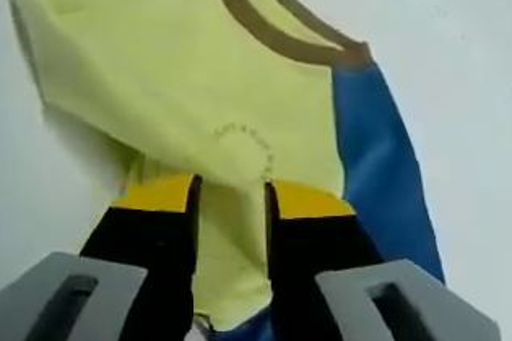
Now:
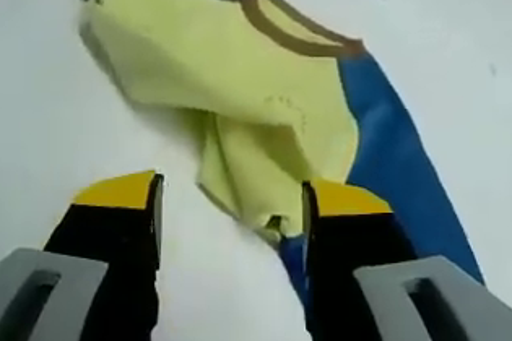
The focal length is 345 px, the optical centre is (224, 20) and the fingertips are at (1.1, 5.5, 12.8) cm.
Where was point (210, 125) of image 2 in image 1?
[134, 172]
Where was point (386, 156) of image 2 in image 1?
[377, 216]
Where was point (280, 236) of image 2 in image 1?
[209, 327]
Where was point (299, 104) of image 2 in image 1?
[268, 138]
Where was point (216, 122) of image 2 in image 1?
[143, 168]
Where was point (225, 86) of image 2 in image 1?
[166, 109]
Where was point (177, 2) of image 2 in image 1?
out of view
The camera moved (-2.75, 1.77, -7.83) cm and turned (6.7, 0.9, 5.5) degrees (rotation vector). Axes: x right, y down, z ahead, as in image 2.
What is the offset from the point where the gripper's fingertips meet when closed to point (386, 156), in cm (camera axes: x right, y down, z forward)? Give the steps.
In image 1: (377, 216)
Lens distortion: too large to triangulate
Depth ≈ 22.5 cm
Right of the camera ≈ 12.2 cm
Down from the camera ≈ 10.3 cm
Offset = (right, down, depth) − fingertips = (12.2, 10.3, 22.5) − (1.1, 5.5, 12.8) = (11.1, 4.8, 9.7) cm
Between the fingers? no
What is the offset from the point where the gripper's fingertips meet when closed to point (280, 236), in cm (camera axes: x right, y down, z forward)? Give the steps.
In image 1: (209, 327)
Lens distortion: too large to triangulate
Depth ≈ 17.1 cm
Right of the camera ≈ 3.3 cm
Down from the camera ≈ 12.6 cm
Offset = (right, down, depth) − fingertips = (3.3, 12.6, 17.1) − (1.1, 5.5, 12.8) = (2.2, 7.1, 4.3) cm
Between the fingers? no
